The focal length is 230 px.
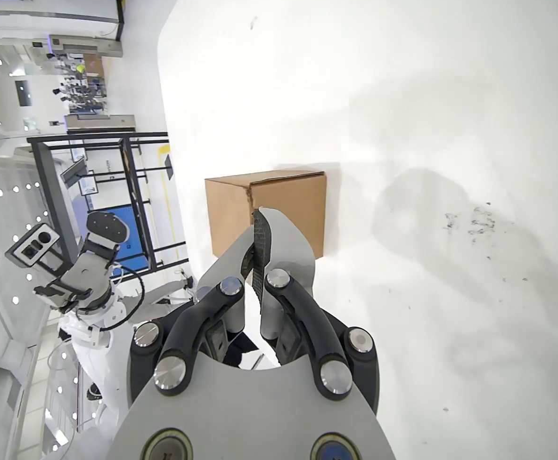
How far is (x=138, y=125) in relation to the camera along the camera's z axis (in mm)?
3450

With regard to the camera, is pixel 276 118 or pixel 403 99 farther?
pixel 276 118

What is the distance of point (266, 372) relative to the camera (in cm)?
6.2

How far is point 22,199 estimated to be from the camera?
410.0cm

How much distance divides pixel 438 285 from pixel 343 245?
3.03 inches

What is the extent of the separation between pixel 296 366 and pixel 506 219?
13.3 centimetres

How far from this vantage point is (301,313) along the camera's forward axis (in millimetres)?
73

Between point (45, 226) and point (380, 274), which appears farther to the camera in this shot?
point (45, 226)

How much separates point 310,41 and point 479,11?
0.385 ft

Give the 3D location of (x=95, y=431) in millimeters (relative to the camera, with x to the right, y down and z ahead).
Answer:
(-402, 447, 449)

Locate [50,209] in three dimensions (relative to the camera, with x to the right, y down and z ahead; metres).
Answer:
(-1.132, -0.097, 1.005)

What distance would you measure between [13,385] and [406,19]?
5900mm

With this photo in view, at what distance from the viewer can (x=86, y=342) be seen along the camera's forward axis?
386 millimetres

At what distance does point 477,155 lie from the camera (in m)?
0.121

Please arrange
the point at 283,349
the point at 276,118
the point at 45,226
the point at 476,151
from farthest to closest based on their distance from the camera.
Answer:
the point at 45,226 → the point at 276,118 → the point at 476,151 → the point at 283,349

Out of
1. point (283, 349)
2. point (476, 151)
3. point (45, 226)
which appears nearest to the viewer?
point (283, 349)

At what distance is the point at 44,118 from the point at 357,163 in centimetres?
608.9

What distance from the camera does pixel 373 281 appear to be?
19.3cm

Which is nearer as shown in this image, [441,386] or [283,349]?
[283,349]

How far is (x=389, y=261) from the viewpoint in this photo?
0.584ft

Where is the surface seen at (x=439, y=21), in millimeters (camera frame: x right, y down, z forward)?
(87, -112, 115)

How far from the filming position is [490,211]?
12.3cm

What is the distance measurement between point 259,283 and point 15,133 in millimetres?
6180
